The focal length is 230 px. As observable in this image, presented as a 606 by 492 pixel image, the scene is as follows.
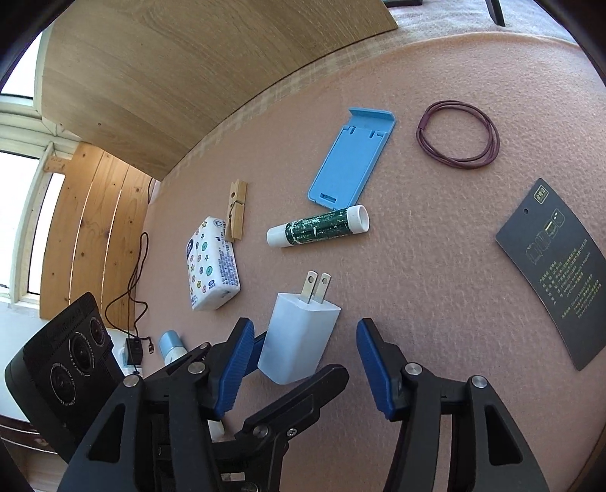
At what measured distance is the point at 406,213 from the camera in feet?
0.39

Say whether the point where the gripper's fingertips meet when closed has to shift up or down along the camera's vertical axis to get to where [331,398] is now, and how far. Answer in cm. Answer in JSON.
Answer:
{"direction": "down", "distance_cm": 3.3}

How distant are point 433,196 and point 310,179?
0.09 meters

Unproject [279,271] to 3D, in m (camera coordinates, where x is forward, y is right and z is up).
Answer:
(0.171, -0.018, -0.007)

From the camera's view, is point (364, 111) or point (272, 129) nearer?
point (364, 111)

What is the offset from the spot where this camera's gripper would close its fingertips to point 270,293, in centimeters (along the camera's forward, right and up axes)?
(4.5, -2.7, 1.3)

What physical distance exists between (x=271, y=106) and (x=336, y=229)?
0.19 meters

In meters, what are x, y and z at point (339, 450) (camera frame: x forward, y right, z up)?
(0.117, 0.023, -0.125)

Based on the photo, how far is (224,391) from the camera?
0.07 m

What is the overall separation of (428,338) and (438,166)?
0.09m

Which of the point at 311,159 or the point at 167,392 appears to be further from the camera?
the point at 311,159

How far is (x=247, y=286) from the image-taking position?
0.19 meters

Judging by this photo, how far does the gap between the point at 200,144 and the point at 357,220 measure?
13.48 inches

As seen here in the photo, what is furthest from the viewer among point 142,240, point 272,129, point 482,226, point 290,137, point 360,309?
point 142,240

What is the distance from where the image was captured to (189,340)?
0.821ft

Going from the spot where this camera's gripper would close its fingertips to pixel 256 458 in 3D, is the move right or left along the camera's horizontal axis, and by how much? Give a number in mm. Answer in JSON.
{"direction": "left", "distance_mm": 20}

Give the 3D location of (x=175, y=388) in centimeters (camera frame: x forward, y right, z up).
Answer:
(6.1, -4.3, -4.2)

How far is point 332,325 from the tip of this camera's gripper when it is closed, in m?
0.01

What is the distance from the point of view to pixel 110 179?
0.42 meters

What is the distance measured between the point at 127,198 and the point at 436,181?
25.53 inches

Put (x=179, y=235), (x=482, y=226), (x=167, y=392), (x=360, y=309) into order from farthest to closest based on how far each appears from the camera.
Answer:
(x=179, y=235), (x=360, y=309), (x=482, y=226), (x=167, y=392)

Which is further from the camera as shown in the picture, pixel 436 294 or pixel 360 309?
pixel 360 309

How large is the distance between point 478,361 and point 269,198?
0.19m

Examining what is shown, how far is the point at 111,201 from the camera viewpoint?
0.43m

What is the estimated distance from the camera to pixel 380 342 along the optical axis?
9.2 centimetres

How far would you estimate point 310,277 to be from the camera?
5.00 inches

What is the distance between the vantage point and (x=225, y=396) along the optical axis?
70 mm
